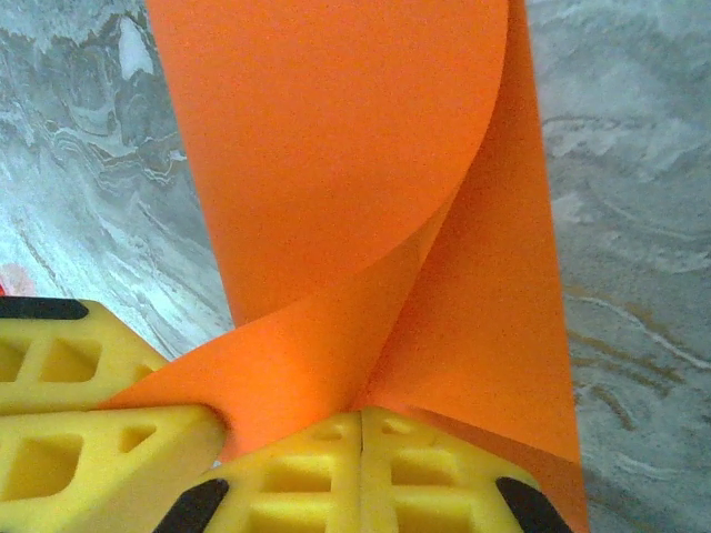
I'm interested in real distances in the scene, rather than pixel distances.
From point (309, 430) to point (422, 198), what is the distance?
49 mm

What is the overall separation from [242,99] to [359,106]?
3.9 cm

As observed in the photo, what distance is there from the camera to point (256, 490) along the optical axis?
2.46 inches

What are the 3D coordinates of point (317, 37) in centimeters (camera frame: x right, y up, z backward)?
(-0.8, 4.8, -9.0)

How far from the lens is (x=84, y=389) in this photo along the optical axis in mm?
85

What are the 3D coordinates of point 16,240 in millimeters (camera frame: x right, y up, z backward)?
(-242, 19, -305)

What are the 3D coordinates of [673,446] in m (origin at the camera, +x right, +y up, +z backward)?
(0.050, -0.028, -0.068)

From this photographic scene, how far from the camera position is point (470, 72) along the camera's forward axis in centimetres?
7.2

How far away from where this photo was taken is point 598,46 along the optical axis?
0.060m

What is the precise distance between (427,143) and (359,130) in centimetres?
1.6

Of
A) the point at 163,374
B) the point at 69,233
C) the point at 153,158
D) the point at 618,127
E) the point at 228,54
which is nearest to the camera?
the point at 618,127

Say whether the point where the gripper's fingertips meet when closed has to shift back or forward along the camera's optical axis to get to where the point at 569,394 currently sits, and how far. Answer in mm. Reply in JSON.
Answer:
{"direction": "back", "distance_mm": 17}

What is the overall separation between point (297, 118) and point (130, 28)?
0.079 meters

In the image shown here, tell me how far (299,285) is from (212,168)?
0.146 ft

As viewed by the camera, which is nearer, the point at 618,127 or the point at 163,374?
the point at 618,127

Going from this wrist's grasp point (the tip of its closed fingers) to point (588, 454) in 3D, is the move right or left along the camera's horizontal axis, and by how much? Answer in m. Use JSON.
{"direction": "right", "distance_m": 0.040}

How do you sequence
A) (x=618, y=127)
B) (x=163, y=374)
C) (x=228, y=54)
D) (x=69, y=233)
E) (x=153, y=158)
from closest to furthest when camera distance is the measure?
(x=618, y=127)
(x=163, y=374)
(x=228, y=54)
(x=153, y=158)
(x=69, y=233)

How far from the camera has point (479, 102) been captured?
72 mm

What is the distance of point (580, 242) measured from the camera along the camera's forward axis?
6.9 centimetres

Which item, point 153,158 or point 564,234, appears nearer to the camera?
point 564,234

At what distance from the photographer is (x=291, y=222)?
0.111 meters

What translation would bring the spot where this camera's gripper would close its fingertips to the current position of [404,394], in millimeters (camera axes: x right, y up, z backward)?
(10, 7, -4)

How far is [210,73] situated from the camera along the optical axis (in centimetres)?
11.6

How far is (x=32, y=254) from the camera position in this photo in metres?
0.286

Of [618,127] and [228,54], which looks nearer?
[618,127]

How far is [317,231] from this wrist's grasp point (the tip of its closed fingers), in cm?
4.7

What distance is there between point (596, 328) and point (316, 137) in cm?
6.8
